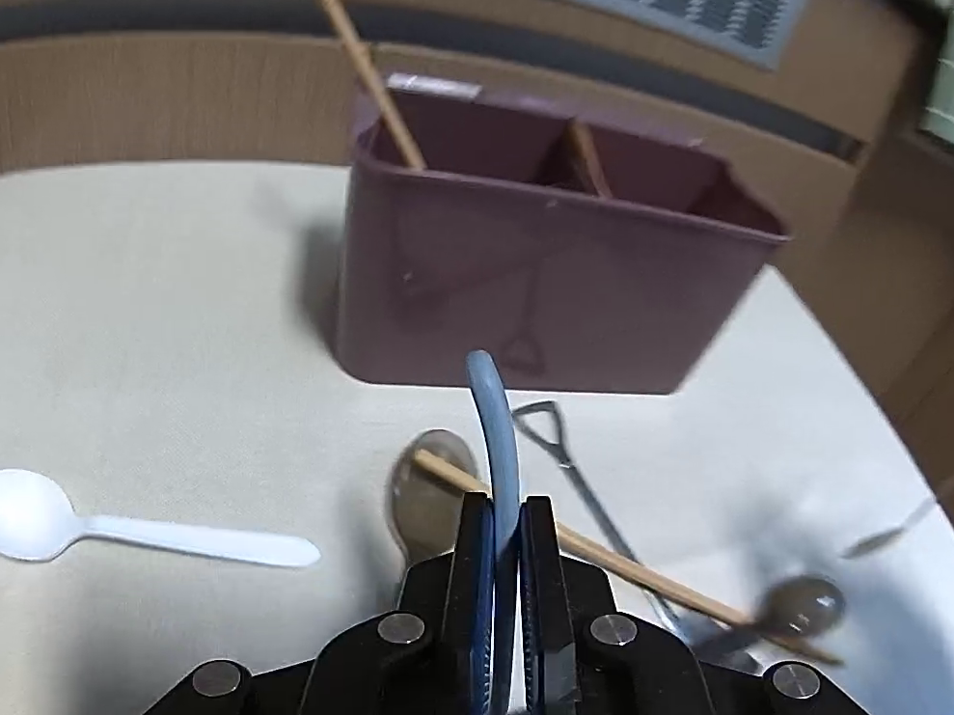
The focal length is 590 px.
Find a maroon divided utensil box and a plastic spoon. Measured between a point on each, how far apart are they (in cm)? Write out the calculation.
Maroon divided utensil box: at (497, 249), depth ≈ 21.3 cm
Plastic spoon: at (19, 510), depth ≈ 15.8 cm
Difference across the image ≈ 19.9 cm
Depth difference = 21.3 − 15.8 = 5.5 cm
Straight-line distance = √(difference across the image² + depth difference²) = √(19.9² + 5.5²) = 20.6 cm
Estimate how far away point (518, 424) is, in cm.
25.9
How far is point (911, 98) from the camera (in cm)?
42.7
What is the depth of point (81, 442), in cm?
18.7
